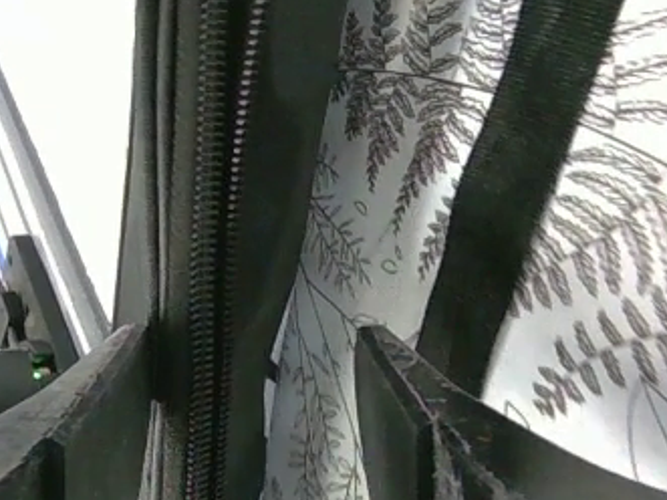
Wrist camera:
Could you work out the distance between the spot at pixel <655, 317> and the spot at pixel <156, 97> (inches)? I'd say 3.7 inches.
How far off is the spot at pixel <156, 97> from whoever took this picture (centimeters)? Maybe 14.5 centimeters.
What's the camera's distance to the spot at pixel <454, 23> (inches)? Somewhere near 6.4 inches.
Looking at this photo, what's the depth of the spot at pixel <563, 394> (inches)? Approximately 5.7 inches.
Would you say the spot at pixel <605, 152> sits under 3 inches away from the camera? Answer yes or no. no
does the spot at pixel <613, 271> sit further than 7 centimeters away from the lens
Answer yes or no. yes
